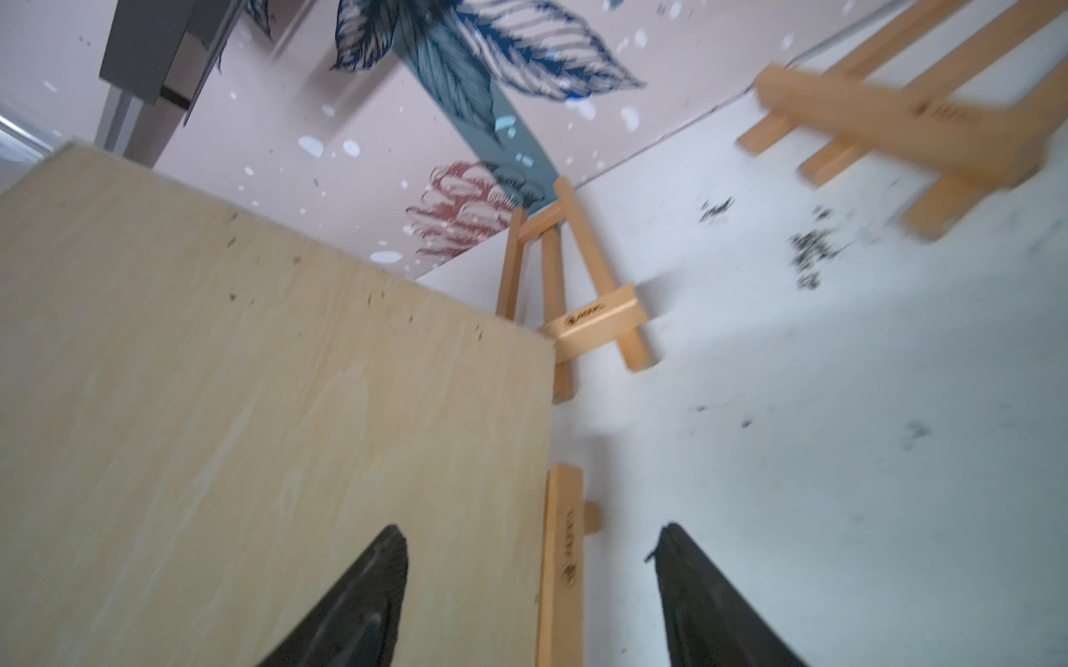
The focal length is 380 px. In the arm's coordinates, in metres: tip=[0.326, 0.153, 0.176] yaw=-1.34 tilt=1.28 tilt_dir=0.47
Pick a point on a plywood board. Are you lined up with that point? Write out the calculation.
Plywood board: pixel (253, 401)
Where the gripper would land if lowered straight down: (729, 621)
Gap right in the picture ≈ -0.142 m
Gap up in the picture ≈ 0.070 m
Picture right, in the arm's axes = (cos(yaw), sin(yaw)) = (cos(-1.34), sin(-1.34)) = (0.229, -0.973)
Picture up, in the arm's axes = (-sin(yaw), cos(yaw)) = (0.973, 0.229)
Move = gap right * picture right + gap up * picture up = -0.142 * (0.229, -0.973) + 0.070 * (0.973, 0.229) = (0.036, 0.154) m
Target = tip + move = (0.326, 0.153) + (0.036, 0.154) = (0.362, 0.307) m
Distance to move = sqrt(0.036^2 + 0.154^2) = 0.158 m
Lined up (within 0.02 m)? 0.158 >= 0.02, so no
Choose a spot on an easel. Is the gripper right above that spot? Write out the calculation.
Easel: pixel (973, 140)
Where the gripper would land if lowered straight down: (729, 621)
Gap right in the picture ≈ 0.192 m
Gap up in the picture ≈ 0.173 m
Picture right, in the arm's axes = (cos(yaw), sin(yaw)) = (cos(-1.34), sin(-1.34)) = (0.229, -0.973)
Picture up, in the arm's axes = (-sin(yaw), cos(yaw)) = (0.973, 0.229)
Move = gap right * picture right + gap up * picture up = 0.192 * (0.229, -0.973) + 0.173 * (0.973, 0.229) = (0.212, -0.147) m
Target = tip + move = (0.326, 0.153) + (0.212, -0.147) = (0.538, 0.006) m
Distance to move = sqrt(0.212^2 + (-0.147)^2) = 0.258 m
Lined up (within 0.02 m)? 0.258 >= 0.02, so no
